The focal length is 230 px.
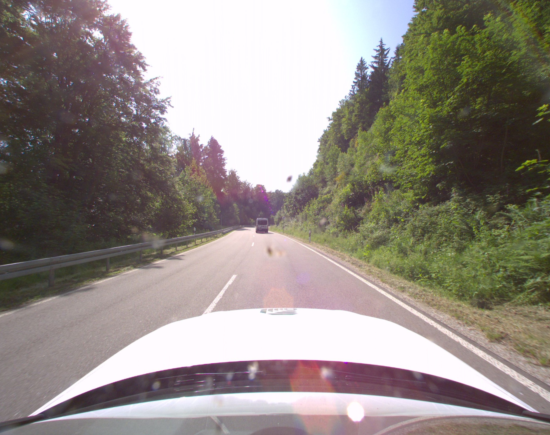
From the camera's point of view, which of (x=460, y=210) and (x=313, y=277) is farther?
(x=460, y=210)

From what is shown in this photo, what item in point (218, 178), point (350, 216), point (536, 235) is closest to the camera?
point (536, 235)

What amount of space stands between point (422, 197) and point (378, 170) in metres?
8.49

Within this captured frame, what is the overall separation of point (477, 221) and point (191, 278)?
960 centimetres

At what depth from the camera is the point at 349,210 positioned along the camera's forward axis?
19.3 metres

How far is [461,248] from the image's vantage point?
7.32 meters

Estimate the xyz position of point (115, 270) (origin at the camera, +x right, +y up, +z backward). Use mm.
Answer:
(-5590, -1818, -7883)

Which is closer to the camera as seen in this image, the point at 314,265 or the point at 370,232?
the point at 314,265

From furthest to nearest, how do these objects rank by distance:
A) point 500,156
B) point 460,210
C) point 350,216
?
1. point 350,216
2. point 500,156
3. point 460,210

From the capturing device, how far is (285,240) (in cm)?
2010

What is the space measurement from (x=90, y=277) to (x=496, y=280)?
10.9m

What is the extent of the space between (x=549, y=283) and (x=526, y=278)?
1.20 feet

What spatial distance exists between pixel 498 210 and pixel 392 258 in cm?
388

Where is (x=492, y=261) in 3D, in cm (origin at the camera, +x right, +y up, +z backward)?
(537, -108, -554)

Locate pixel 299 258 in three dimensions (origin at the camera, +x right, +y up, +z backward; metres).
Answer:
(1.10, -1.79, -9.96)

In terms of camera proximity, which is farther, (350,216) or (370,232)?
(350,216)

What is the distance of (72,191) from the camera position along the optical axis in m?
21.7

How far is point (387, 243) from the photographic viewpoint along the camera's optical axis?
36.3ft

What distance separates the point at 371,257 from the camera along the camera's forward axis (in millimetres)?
10298

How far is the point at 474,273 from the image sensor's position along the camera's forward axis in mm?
5616

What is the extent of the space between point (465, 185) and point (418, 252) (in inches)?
182

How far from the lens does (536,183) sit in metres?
7.38

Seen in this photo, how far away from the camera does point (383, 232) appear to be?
12.4 meters
